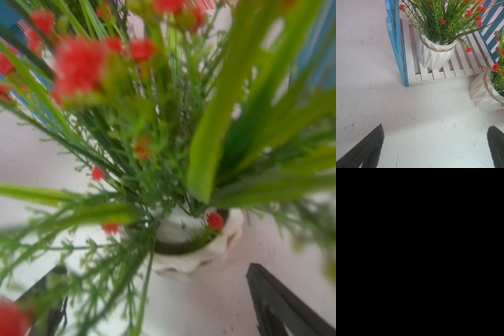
(1) Along the approach axis, how far is the loose plant at [483, 92] ahead of the jaws?
[a] 13.2 cm
[b] 7.2 cm
Solution: a
(2) how far left-right is the loose plant at [483, 92] relative to the hand
[a] 11.2 cm to the right
[b] 11.2 cm to the left
Solution: a
